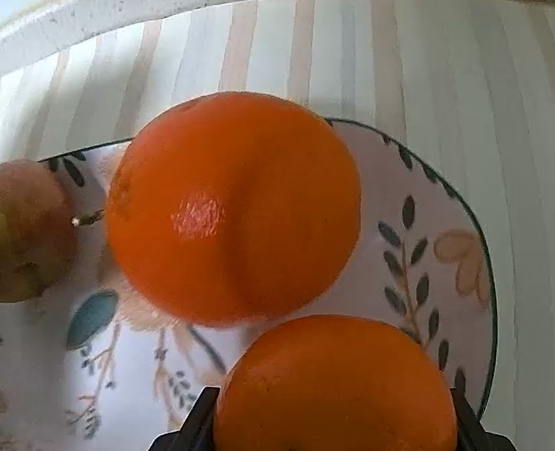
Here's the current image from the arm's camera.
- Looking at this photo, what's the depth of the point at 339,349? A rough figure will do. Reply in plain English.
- The distance between the lens and the point at 339,349 is 8 cm.
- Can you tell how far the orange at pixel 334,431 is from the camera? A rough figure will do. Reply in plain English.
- The image puts the orange at pixel 334,431 at a depth of 7 cm.
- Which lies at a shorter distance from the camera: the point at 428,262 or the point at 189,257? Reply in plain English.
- The nearer to the camera, of the point at 428,262 and the point at 189,257, is the point at 189,257.
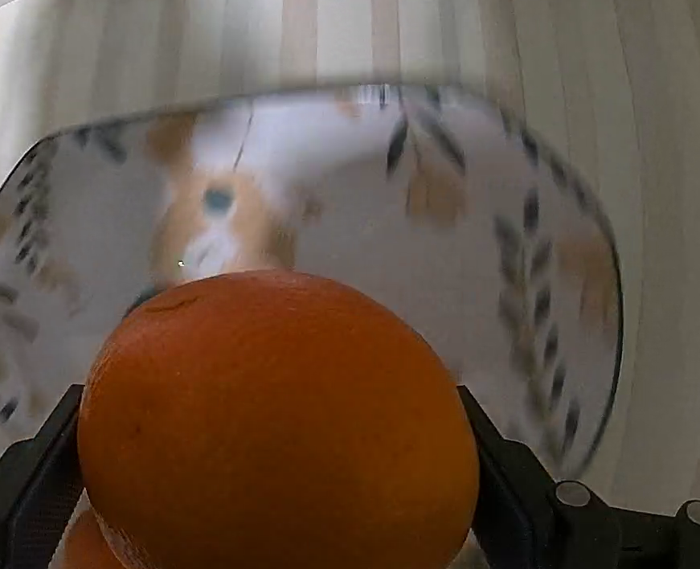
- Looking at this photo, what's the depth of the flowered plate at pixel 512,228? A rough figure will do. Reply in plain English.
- The distance between the lens and the flowered plate at pixel 512,228 is 16 cm.
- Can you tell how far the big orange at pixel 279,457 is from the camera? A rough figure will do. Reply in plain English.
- The image puts the big orange at pixel 279,457 at a depth of 7 cm.
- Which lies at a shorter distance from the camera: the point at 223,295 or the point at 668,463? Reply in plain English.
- The nearer to the camera, of the point at 223,295 and the point at 668,463, is the point at 223,295.
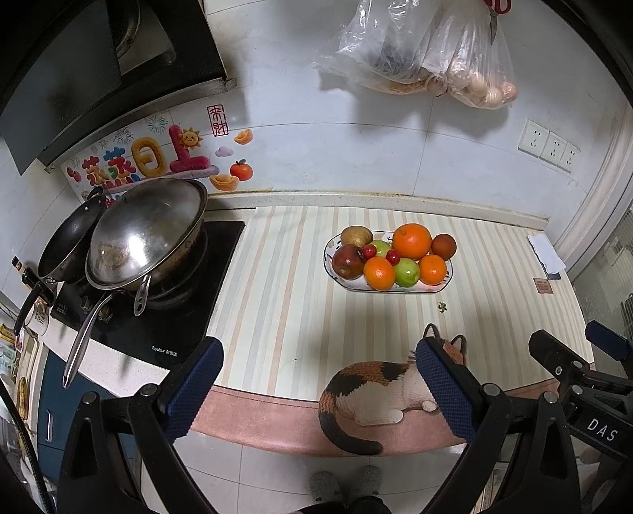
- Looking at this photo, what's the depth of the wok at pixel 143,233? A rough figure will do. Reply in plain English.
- The distance between the lens and the wok at pixel 143,233 is 35 cm.
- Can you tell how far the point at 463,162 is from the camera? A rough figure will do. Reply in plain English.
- The image puts the point at 463,162 at a depth of 47 cm.
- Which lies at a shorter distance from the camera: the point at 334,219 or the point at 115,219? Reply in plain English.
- The nearer to the camera, of the point at 334,219 and the point at 115,219, is the point at 115,219.
